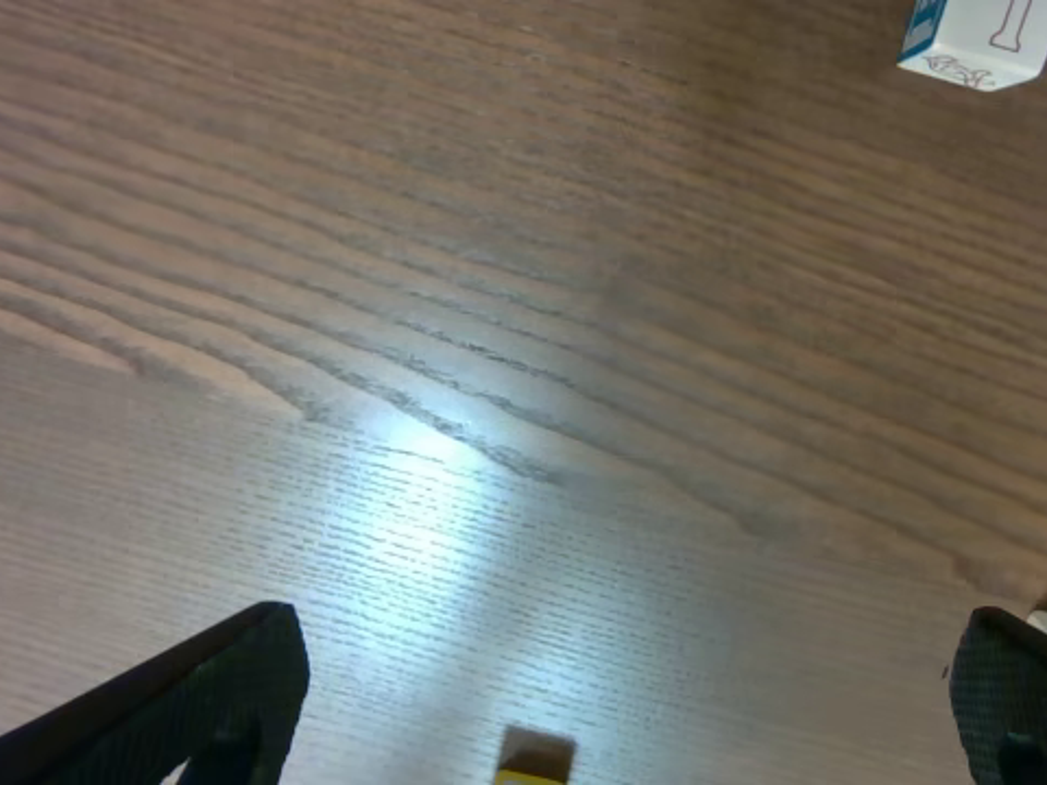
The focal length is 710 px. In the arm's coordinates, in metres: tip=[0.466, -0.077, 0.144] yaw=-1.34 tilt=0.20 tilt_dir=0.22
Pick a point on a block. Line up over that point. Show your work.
Block: pixel (978, 42)
Where the gripper would land: (619, 380)
Offset right in the picture ≈ 0.093 m
Offset up in the picture ≈ 0.100 m
Picture right, in the arm's axes = (cos(yaw), sin(yaw)) = (cos(-1.34), sin(-1.34)) = (0.229, -0.973)
Picture up, in the arm's axes = (-sin(yaw), cos(yaw)) = (0.973, 0.229)
Move = offset right * picture right + offset up * picture up = 0.093 * (0.229, -0.973) + 0.100 * (0.973, 0.229) = (0.119, -0.068) m
New position = tip + move = (0.466, -0.077) + (0.119, -0.068) = (0.585, -0.145) m
Length of the move = sqrt(0.119^2 + (-0.068)^2) = 0.137 m
Lined up already (within 0.02 m)? 0.137 >= 0.02, so no
